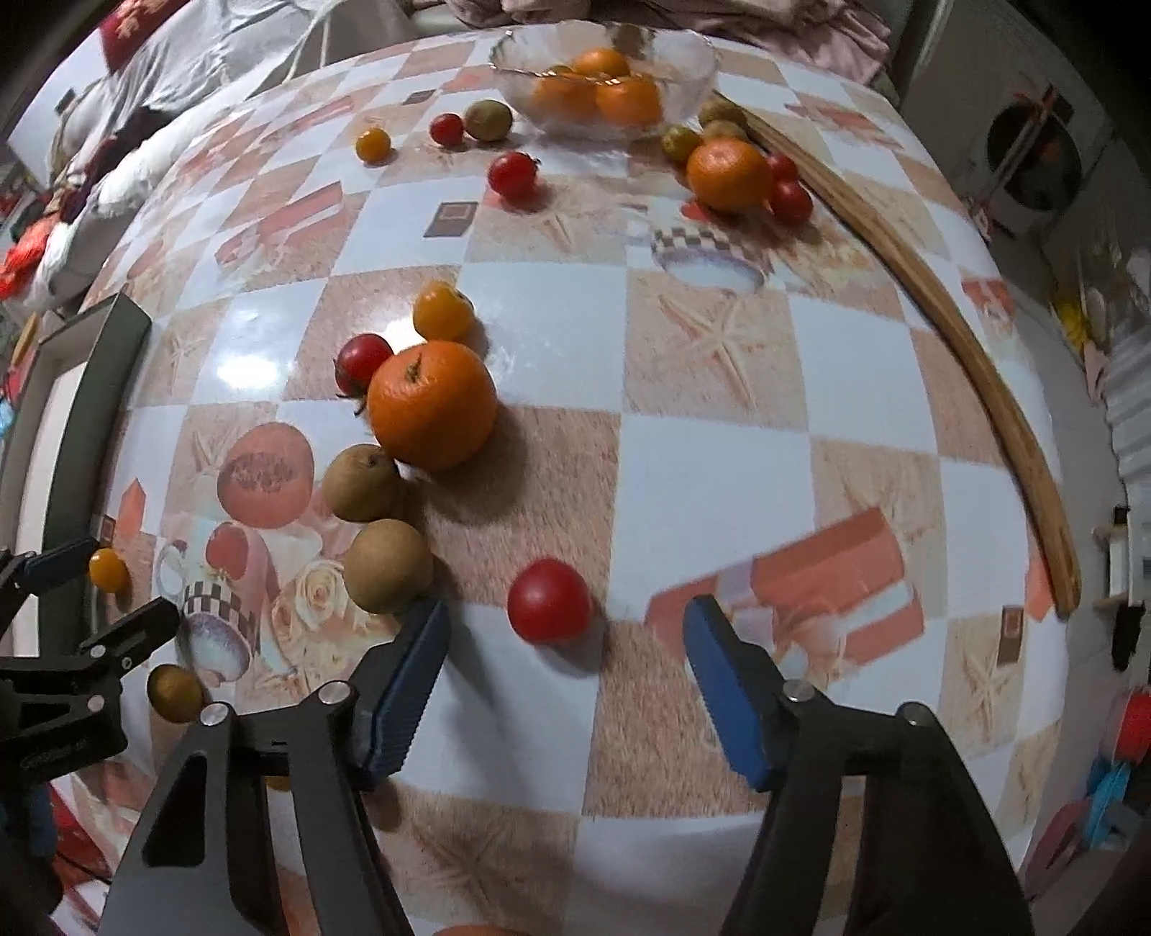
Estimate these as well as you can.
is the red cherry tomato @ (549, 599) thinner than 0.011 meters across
Nope.
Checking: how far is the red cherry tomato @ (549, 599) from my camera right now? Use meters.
Approximately 0.107 meters.
